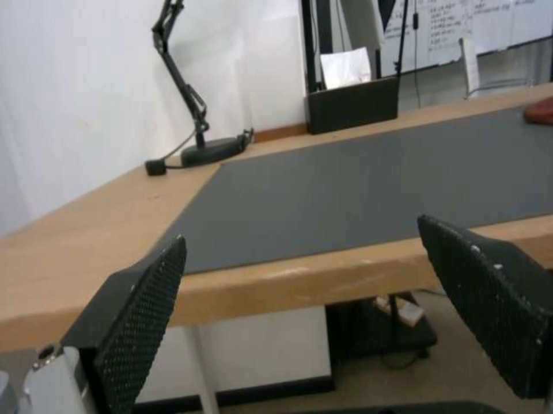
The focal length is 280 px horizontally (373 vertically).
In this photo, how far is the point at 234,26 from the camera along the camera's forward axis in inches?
30.21

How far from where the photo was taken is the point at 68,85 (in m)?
0.80

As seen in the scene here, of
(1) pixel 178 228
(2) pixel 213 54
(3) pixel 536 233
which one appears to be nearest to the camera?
(3) pixel 536 233

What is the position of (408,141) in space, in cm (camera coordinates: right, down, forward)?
(22.6, -8.7, 48.6)

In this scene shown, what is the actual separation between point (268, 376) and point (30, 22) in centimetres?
109.1

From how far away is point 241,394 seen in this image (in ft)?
3.39

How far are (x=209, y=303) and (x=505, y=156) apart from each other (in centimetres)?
36.0

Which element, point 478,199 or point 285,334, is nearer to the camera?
point 478,199

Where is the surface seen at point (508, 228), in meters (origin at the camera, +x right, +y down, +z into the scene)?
(0.172, 0.011, 0.209)

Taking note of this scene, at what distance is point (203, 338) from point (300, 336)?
34.5cm

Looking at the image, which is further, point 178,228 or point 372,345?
point 372,345

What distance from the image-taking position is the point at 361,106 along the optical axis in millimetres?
730

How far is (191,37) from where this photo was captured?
781mm

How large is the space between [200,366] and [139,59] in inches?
28.86

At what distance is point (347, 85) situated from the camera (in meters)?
0.78

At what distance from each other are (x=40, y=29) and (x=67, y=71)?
0.306ft

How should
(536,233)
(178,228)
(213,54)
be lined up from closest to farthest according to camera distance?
1. (536,233)
2. (178,228)
3. (213,54)

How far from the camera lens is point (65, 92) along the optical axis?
0.81 metres

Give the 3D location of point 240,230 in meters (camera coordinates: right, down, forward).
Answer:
(-0.037, 0.017, 0.286)

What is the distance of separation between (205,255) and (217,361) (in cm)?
88.2

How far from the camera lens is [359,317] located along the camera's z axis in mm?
1188

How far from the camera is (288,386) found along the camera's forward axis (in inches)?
40.67

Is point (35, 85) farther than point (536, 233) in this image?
Yes
